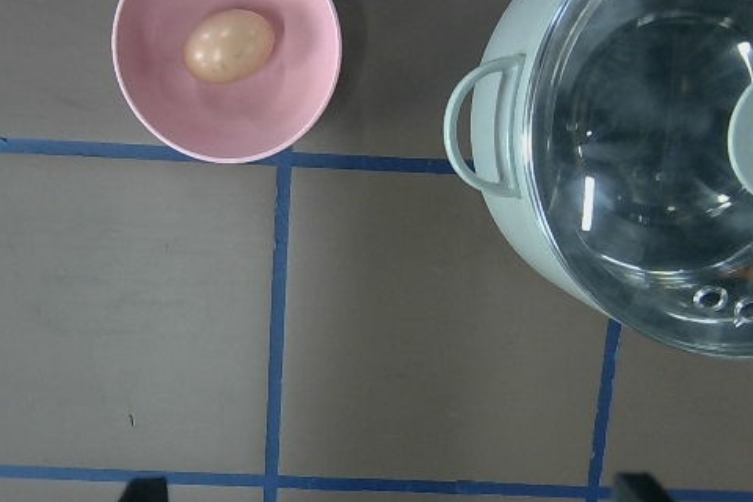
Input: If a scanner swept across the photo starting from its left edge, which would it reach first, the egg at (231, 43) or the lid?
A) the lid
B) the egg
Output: B
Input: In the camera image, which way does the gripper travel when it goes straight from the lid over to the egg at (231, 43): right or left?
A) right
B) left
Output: B
